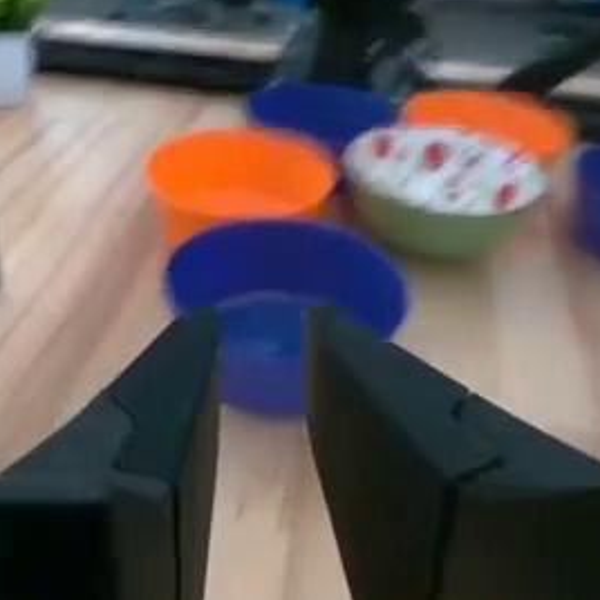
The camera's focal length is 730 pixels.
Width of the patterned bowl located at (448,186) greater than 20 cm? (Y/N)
N
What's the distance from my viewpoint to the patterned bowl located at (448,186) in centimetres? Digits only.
49.0
